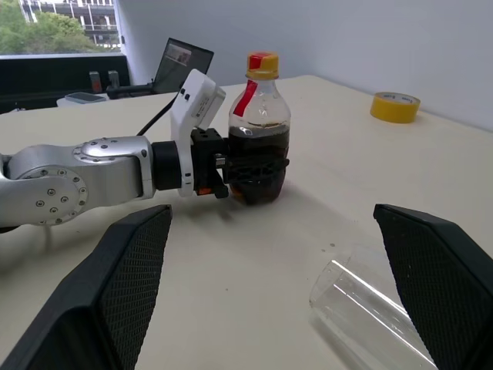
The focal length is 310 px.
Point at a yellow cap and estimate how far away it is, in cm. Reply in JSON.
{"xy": [263, 62], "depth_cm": 28.5}
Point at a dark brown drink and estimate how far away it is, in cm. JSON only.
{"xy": [260, 142], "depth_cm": 30.6}
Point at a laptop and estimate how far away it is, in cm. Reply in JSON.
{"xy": [182, 57], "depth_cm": 91.2}
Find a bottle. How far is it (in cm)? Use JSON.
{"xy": [259, 113], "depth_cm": 30.1}
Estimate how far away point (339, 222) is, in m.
0.329
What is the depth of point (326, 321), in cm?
23.0
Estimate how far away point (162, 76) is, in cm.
97.4
